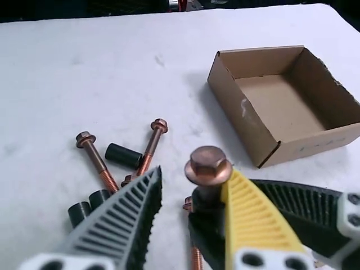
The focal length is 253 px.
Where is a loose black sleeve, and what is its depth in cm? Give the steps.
Position in the image: (124, 155)
Endpoints: (106, 150), (140, 162)
Size in the image = sqrt((140 - 106)^2 + (162 - 150)^2) = 36 px
Physical size: about 3.6 cm
Depth = focal length * physical size / size in the image = 253 * 3.6 / 36 = 25.3 cm
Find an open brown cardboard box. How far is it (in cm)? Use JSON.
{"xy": [239, 120], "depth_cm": 30.2}
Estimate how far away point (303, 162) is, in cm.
30.8
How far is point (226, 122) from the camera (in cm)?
32.2
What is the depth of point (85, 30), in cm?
37.6
